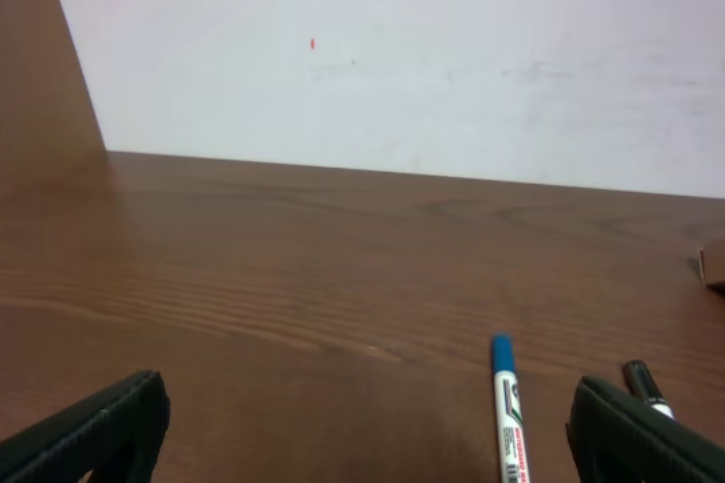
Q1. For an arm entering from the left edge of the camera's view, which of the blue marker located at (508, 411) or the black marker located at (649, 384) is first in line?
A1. the blue marker

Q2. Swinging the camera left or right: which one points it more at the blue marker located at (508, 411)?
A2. right

